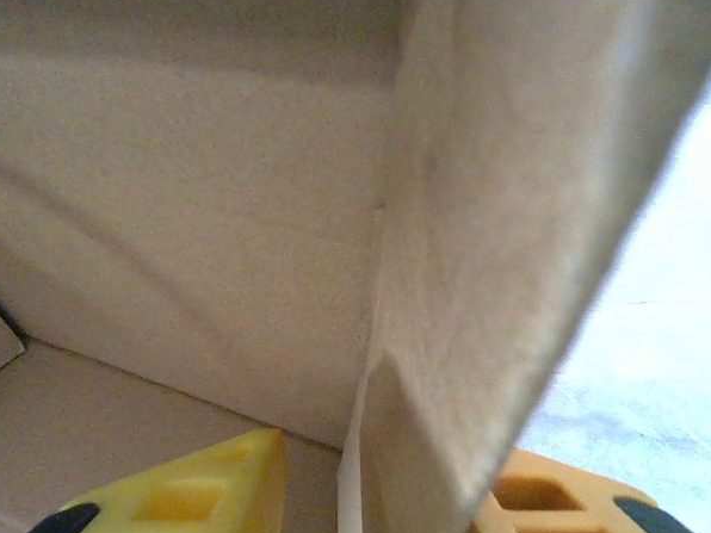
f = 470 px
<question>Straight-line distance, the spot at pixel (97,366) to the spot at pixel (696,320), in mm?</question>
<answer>Approximately 205 millimeters.</answer>
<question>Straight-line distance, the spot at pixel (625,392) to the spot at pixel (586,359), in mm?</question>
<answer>Approximately 14 millimeters.</answer>
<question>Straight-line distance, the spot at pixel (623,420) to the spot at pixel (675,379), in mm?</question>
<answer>Approximately 21 millimeters.</answer>
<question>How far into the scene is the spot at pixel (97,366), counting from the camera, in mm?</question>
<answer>Approximately 169 millimeters.</answer>
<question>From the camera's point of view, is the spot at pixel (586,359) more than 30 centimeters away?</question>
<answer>No.</answer>
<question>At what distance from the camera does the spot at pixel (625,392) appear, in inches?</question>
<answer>Approximately 5.6 inches.</answer>
